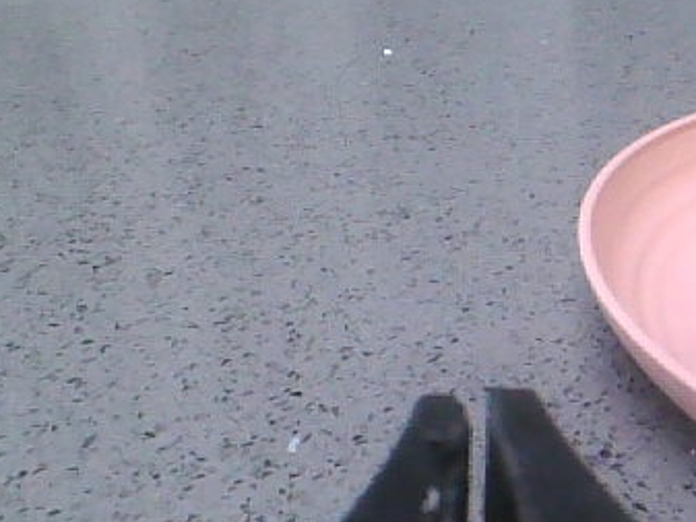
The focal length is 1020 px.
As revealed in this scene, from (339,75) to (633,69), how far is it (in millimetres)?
130

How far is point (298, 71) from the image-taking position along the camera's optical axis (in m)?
0.46

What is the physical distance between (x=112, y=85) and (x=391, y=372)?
0.26 m

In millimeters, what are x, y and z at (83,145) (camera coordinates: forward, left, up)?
(401, 99, 44)

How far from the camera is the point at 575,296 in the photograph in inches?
10.94

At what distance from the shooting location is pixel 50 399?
259mm

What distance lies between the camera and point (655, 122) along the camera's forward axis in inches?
14.97

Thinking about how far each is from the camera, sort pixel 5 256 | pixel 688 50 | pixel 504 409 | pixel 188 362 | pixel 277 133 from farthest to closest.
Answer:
pixel 688 50 → pixel 277 133 → pixel 5 256 → pixel 188 362 → pixel 504 409

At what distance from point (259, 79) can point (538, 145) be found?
0.14 meters

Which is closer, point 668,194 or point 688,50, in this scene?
point 668,194

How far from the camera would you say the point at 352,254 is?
310 millimetres

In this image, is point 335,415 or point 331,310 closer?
point 335,415

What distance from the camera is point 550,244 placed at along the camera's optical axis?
0.998ft

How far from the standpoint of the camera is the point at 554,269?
0.29m

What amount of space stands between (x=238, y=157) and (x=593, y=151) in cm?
13.0

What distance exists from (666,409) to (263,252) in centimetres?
13.5

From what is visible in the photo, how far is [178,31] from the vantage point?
528 millimetres

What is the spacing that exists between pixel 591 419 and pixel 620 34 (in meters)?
0.30

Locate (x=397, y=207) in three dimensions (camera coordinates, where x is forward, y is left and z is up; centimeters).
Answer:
(33.5, -1.6, 1.8)

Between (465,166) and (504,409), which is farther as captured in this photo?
(465,166)

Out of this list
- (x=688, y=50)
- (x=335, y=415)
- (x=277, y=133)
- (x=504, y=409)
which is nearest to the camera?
(x=504, y=409)

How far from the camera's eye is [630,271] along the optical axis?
0.27m

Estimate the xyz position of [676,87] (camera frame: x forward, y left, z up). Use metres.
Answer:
(0.411, -0.137, 0.072)
